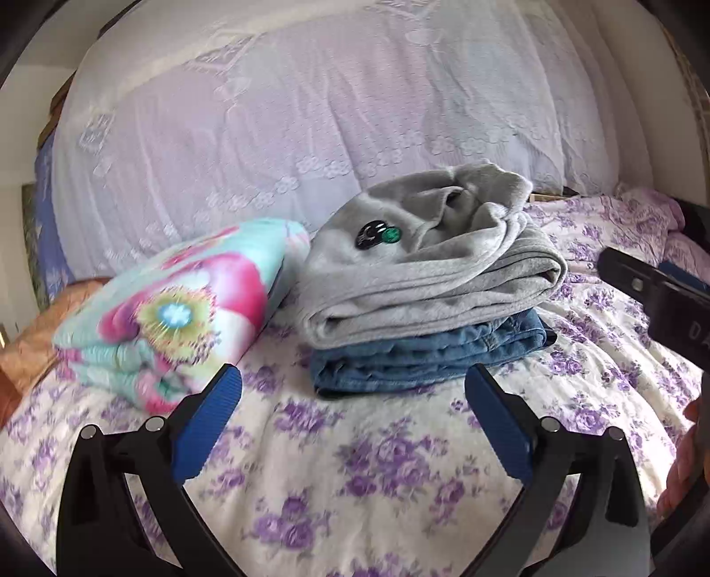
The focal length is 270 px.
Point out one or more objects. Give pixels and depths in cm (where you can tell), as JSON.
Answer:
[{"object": "floral blanket", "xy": [168, 310], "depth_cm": 21.6}, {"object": "lace curtain", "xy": [310, 111]}]

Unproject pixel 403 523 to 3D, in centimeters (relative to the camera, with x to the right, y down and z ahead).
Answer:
(3.1, 13.9, 11.7)

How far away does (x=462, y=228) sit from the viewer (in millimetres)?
228

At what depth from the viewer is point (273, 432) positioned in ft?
0.65

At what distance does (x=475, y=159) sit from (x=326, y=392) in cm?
47.3

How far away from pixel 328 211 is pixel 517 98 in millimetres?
476

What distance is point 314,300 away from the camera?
0.20m

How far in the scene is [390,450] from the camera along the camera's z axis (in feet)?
0.57

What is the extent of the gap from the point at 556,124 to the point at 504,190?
0.43m

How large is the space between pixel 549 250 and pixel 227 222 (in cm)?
59.4

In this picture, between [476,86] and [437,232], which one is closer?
[437,232]

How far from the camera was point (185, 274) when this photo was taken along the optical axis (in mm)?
283

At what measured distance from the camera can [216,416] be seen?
8.4 centimetres

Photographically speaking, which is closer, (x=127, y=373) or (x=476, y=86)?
(x=127, y=373)

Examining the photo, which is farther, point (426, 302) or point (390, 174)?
point (390, 174)

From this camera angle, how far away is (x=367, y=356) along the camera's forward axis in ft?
0.72

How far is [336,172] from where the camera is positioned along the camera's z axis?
514 millimetres

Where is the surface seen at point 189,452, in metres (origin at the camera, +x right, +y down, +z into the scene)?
(-0.050, 0.049, 0.062)
